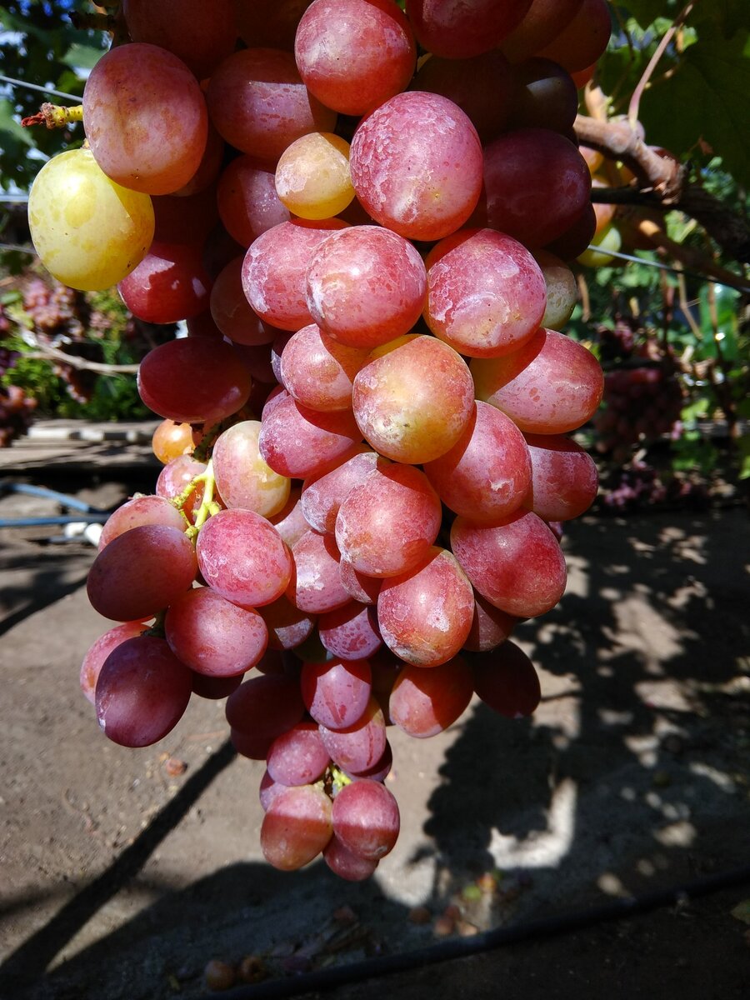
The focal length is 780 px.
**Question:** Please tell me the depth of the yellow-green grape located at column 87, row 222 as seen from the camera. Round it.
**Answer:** 15 cm

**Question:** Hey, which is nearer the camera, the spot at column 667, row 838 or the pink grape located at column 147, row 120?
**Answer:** The pink grape located at column 147, row 120

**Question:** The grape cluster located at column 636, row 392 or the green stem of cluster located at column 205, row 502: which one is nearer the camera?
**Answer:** The green stem of cluster

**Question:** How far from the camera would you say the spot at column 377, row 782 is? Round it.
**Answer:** 22 cm

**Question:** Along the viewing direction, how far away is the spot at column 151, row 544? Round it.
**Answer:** 17 cm

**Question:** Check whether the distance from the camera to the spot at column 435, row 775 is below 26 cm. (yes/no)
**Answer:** No

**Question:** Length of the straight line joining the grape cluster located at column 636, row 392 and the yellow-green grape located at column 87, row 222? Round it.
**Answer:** 87 cm

